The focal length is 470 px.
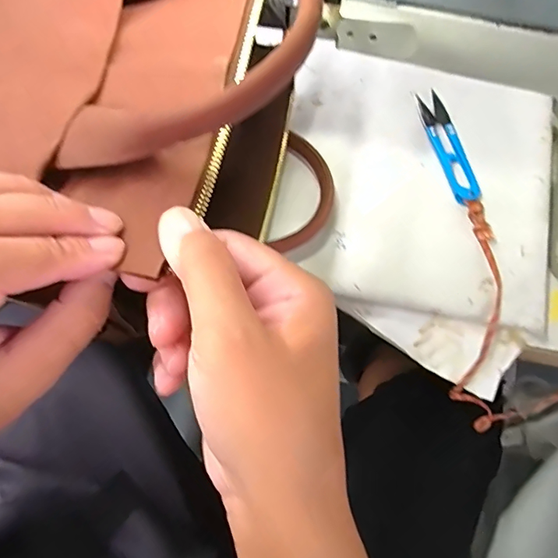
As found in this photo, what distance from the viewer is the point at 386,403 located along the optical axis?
0.495 m

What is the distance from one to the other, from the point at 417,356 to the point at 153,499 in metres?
0.244

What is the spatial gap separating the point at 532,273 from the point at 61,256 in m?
0.299

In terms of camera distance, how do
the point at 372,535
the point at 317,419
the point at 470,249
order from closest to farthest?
the point at 317,419, the point at 470,249, the point at 372,535

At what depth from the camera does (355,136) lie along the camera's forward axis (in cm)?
37.3

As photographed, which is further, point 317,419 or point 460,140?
point 460,140

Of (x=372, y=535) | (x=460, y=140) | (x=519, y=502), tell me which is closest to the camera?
(x=460, y=140)

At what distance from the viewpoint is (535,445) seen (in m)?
0.647

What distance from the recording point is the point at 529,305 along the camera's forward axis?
32.2 centimetres

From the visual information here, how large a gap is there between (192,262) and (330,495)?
10.4cm

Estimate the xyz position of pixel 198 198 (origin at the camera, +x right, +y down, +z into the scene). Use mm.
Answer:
(-36, -36, 210)

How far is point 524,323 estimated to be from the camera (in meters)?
0.323

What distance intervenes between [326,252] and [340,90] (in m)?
0.146

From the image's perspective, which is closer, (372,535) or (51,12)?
(51,12)

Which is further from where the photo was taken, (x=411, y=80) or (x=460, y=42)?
(x=411, y=80)

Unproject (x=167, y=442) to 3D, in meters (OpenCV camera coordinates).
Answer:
(-0.099, 0.144, 0.418)

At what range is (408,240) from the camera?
0.336m

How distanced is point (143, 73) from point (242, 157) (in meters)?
0.113

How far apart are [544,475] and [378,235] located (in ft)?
1.379

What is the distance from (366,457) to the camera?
47.5 cm

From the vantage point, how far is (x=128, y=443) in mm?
415

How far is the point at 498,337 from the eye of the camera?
341 mm

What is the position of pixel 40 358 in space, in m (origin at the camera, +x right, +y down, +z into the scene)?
(-0.095, 0.032, 0.190)
